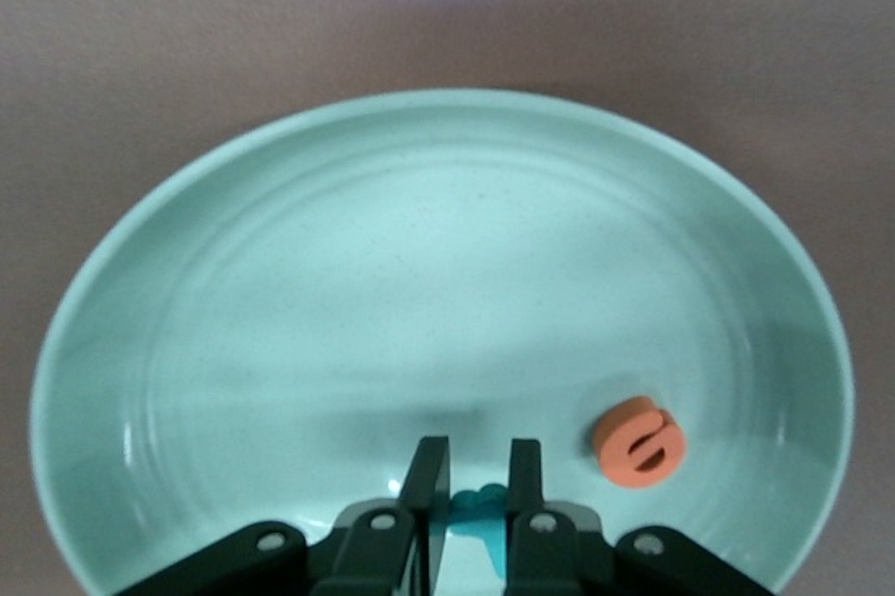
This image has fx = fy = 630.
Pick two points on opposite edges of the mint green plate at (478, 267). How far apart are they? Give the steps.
Actual size ≈ 17.8 cm
Edges: (45, 346), (844, 336)
Size in the image = sqrt((844 - 45)^2 + (346 - 336)^2) = 799 px
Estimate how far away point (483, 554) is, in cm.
19.6
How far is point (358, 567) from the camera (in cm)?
10.5
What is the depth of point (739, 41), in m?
0.15
